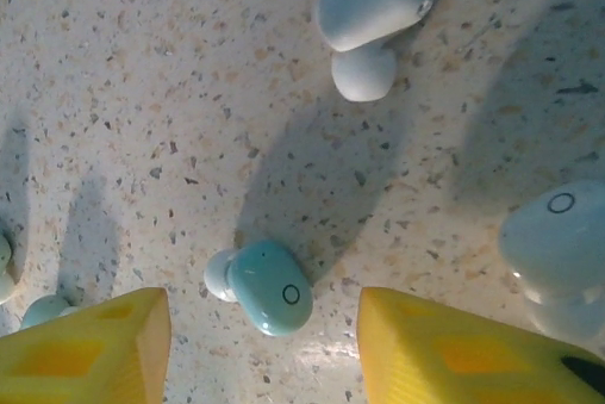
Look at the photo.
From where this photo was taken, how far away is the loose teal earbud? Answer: 10.3 centimeters
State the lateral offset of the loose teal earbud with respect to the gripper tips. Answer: right by 0.2 centimeters
